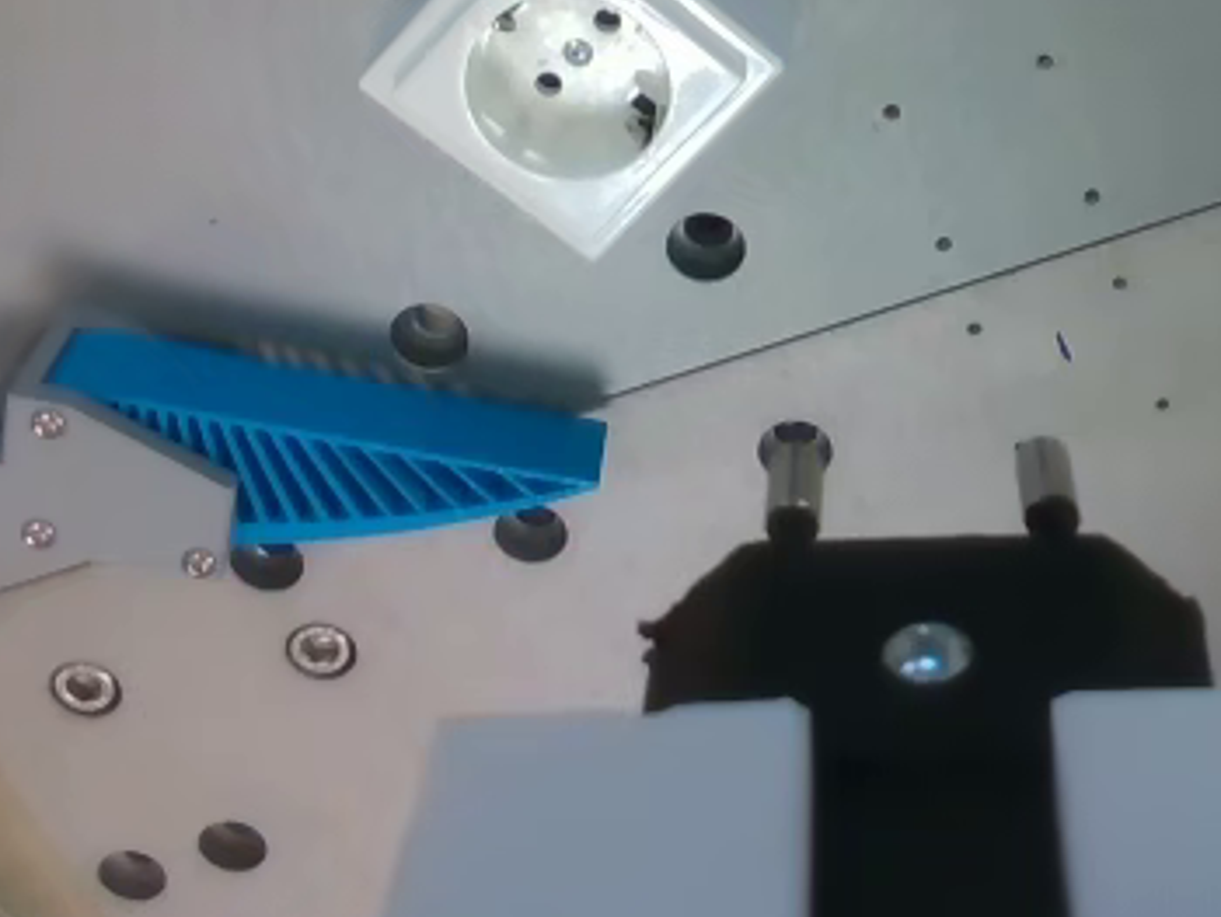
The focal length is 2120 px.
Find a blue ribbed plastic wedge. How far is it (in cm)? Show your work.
Pixel: (333, 455)
Opposite edges: (299, 543), (332, 372)
Size in the image = √((332 - 299)² + (543 - 372)²) = 174 px
Actual size ≈ 3.9 cm
Distance from the camera = focal length × actual size / size in the image = 2120 × 3.9 / 174 = 47.5 cm
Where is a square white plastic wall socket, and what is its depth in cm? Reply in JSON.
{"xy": [587, 29], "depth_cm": 42.7}
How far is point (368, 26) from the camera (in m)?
0.46
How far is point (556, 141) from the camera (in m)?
0.43
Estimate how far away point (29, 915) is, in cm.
201.1
